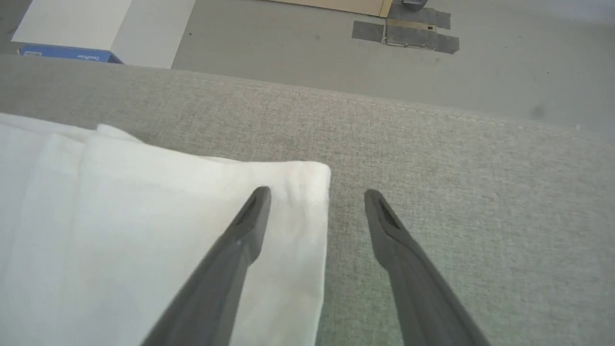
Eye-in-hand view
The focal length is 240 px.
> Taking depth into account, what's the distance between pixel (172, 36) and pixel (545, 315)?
Straight line: 0.749 meters.
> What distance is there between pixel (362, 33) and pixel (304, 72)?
I'd say 0.177 meters.
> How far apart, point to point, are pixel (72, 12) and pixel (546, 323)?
Roughly 0.744 meters in a straight line.
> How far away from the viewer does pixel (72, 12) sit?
0.422 meters.
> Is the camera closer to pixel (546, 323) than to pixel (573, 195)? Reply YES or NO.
YES
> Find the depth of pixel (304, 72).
About 0.557 meters from the camera.
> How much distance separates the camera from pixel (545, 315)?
Approximately 0.100 meters.
